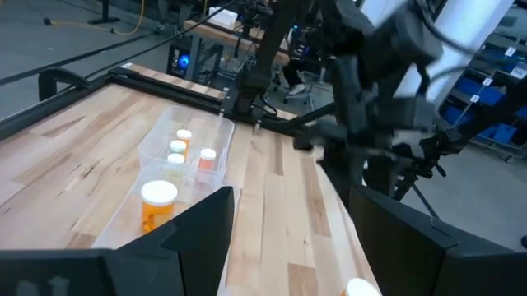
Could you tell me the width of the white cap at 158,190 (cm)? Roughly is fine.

5

